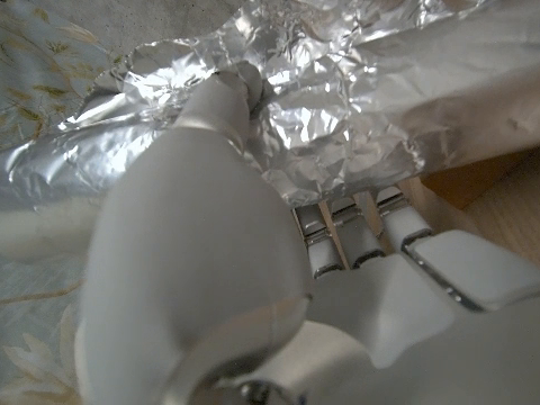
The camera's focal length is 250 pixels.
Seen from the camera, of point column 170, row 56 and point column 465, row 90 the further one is point column 170, row 56.
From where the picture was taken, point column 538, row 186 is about 0.124m away.
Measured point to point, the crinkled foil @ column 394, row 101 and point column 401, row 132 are 0.010m apart.
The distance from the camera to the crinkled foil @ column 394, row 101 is 0.087m.
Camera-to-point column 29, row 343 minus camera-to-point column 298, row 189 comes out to 0.193m.
